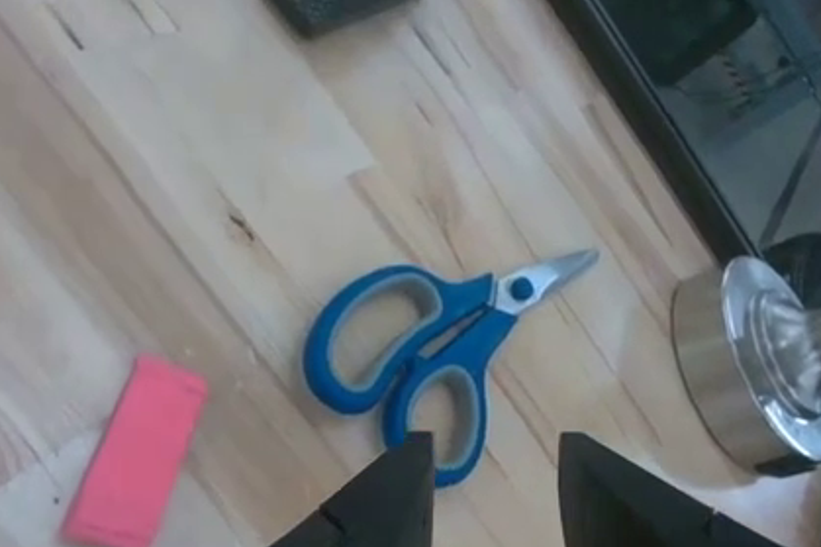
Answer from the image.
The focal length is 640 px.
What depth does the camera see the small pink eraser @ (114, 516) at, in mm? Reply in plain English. The range from the camera to the small pink eraser @ (114, 516) is 150 mm.
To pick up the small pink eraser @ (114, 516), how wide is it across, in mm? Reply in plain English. From the image, the width of the small pink eraser @ (114, 516) is estimated at 20 mm.
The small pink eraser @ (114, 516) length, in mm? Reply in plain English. Tip to tip, the small pink eraser @ (114, 516) measures about 48 mm.
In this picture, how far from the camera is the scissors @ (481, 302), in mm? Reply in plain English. The distance between the lens and the scissors @ (481, 302) is 252 mm.
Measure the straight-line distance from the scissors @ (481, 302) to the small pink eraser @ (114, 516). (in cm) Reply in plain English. The distance of the scissors @ (481, 302) from the small pink eraser @ (114, 516) is about 15.0 cm.
